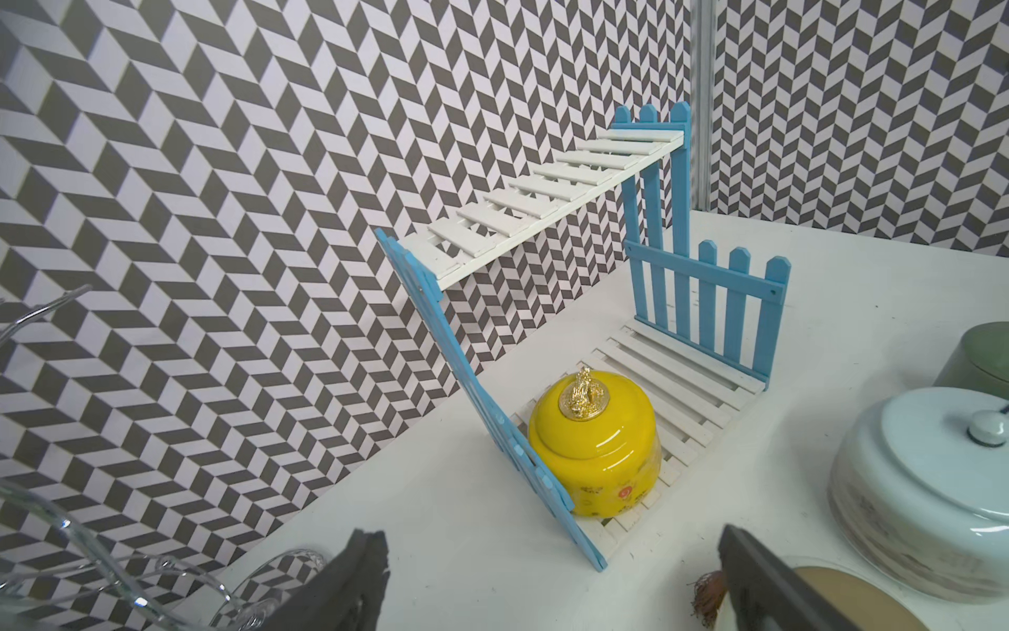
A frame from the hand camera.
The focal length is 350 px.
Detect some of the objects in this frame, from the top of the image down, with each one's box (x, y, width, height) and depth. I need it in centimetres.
blue and white shelf: [378, 103, 412, 468], 48.5 cm
yellow ceramic jar: [528, 368, 134, 149], 32.8 cm

